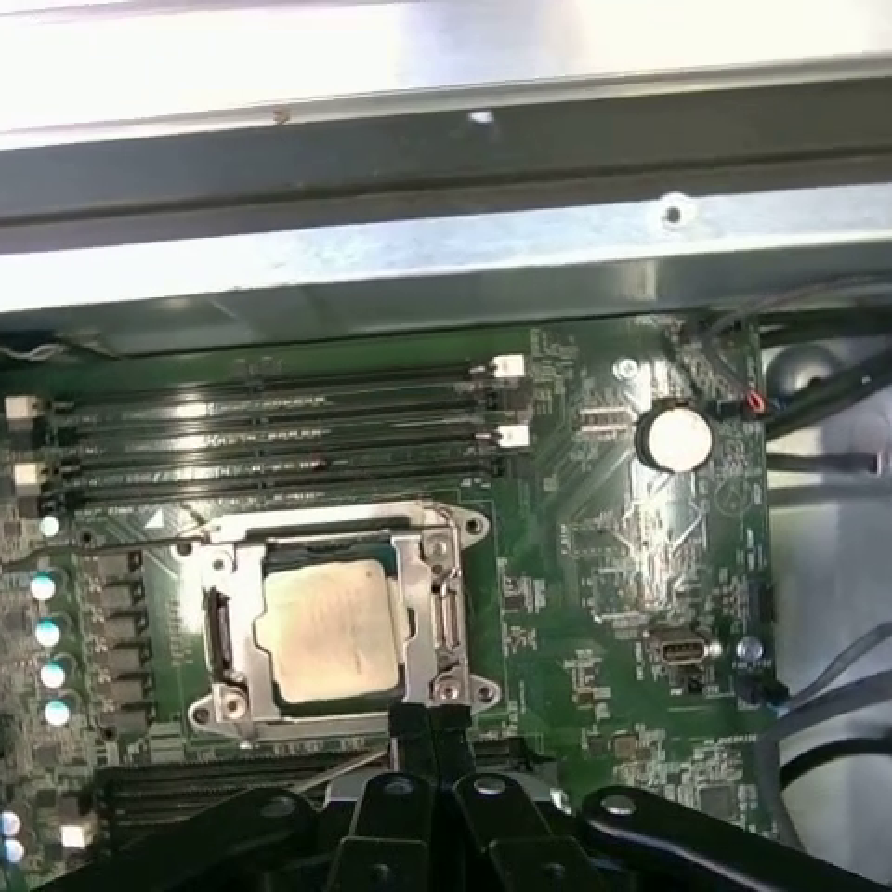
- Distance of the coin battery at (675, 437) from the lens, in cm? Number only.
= 23
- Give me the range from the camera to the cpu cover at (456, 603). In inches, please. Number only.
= 9
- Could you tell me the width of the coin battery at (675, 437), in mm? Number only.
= 24
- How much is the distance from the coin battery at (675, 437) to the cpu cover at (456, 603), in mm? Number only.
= 86
